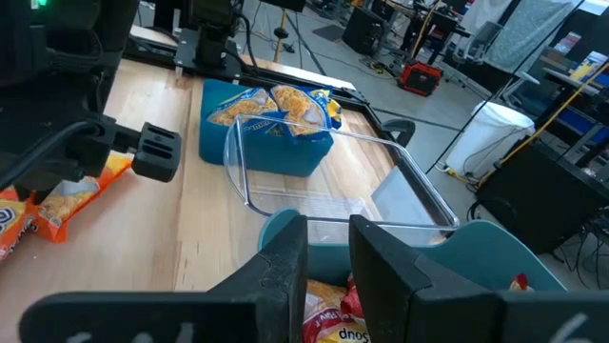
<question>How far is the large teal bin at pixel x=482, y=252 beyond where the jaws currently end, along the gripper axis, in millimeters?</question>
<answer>Around 172 mm</answer>
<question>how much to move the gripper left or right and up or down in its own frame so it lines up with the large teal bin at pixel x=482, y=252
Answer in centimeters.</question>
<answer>Right by 17.5 cm / down by 13.2 cm</answer>
